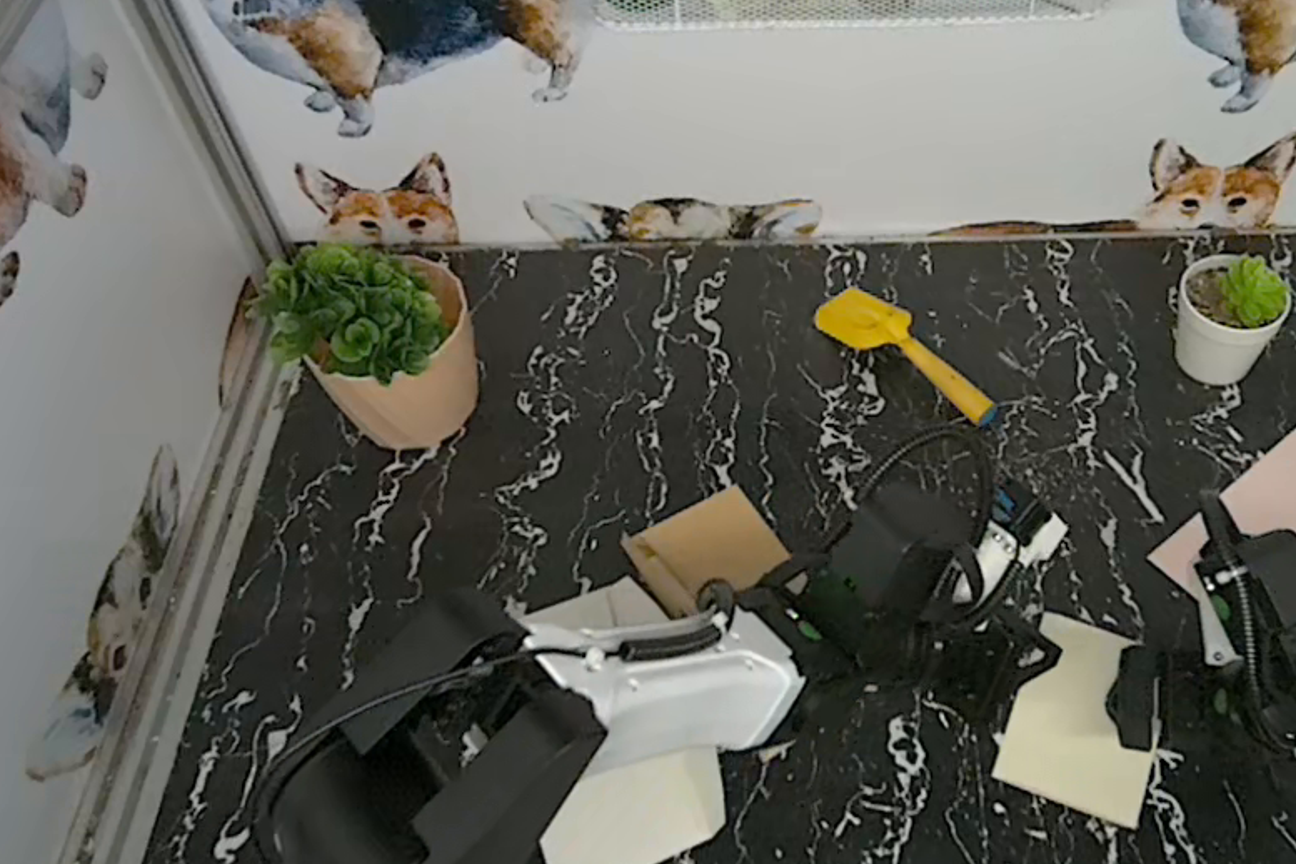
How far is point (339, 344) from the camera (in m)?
0.946
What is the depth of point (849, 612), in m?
0.708
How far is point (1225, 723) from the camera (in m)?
0.781
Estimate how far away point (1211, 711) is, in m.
0.791
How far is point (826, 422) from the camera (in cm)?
110.3
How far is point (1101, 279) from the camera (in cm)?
121.8
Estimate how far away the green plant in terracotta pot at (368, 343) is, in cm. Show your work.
Edge pixels: (368, 242), (368, 444)
Physical size ≈ 17.3 cm
Size in pixels = 444 - 242 = 202 px
Focal length ≈ 1250 px
Depth = focal length * physical size / size in pixels = 1250 * 17.3 / 202 = 107.1 cm
